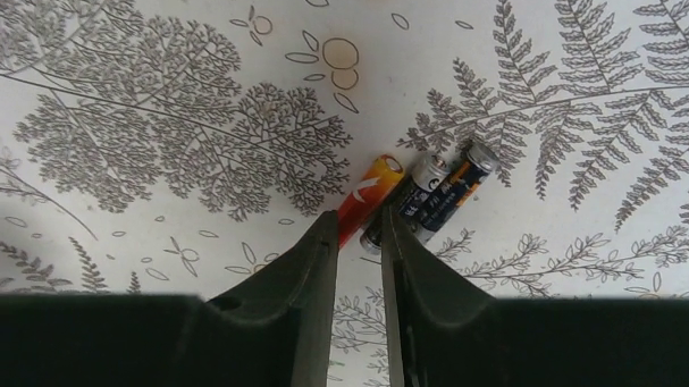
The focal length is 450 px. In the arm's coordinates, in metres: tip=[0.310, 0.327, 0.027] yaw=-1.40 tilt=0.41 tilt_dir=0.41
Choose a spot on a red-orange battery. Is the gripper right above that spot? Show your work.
Red-orange battery: at (384, 174)
Spot straight below the gripper: (361, 213)
Gap right in the picture ≈ 0.008 m
Gap up in the picture ≈ 0.015 m
Picture right, in the arm's axes = (cos(yaw), sin(yaw)) = (cos(-1.40), sin(-1.40)) = (0.170, -0.985)
Picture up, in the arm's axes = (-sin(yaw), cos(yaw)) = (0.985, 0.170)
Move = gap right · picture right + gap up · picture up = 0.008 · (0.170, -0.985) + 0.015 · (0.985, 0.170) = (0.016, -0.005) m
New position = tip + move = (0.310, 0.327) + (0.016, -0.005) = (0.326, 0.322) m
Length of the move = √(0.016² + (-0.005)²) = 0.017 m
Lined up (within 0.02 m)? 0.017 < 0.02, so yes
